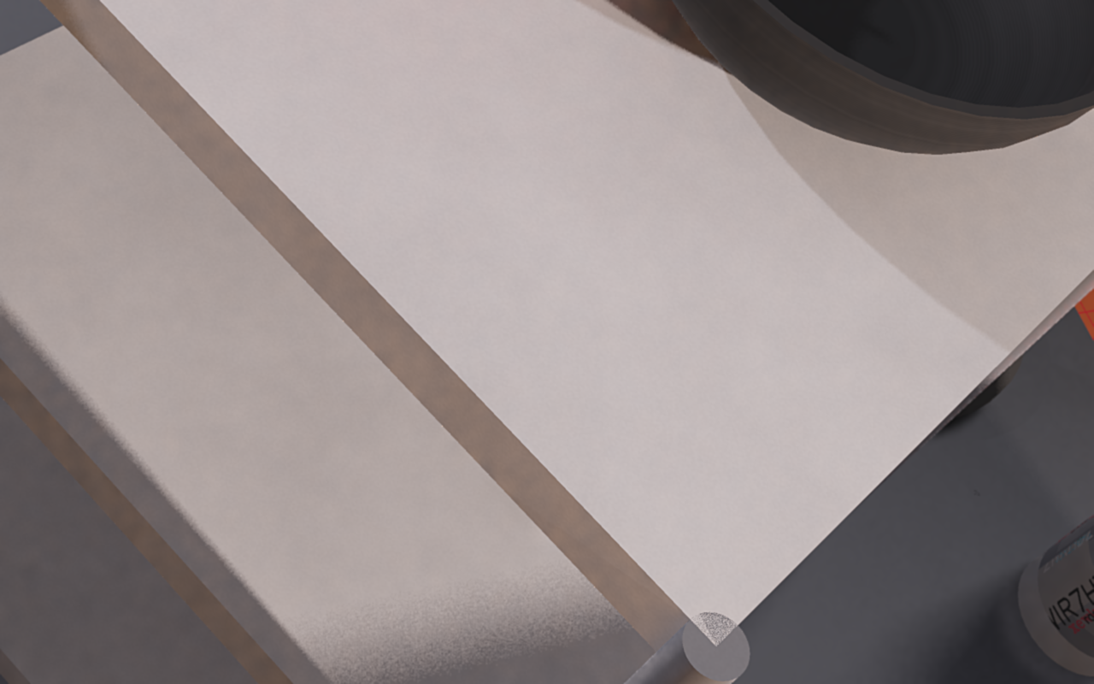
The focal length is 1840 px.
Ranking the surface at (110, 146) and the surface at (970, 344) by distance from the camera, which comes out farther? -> the surface at (110, 146)
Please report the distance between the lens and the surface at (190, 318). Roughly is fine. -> 20 in
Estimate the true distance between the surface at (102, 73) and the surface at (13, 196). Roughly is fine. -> 2 in
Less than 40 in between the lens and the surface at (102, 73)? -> yes
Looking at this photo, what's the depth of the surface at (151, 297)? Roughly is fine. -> 20 in
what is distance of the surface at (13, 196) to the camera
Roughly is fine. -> 20 in
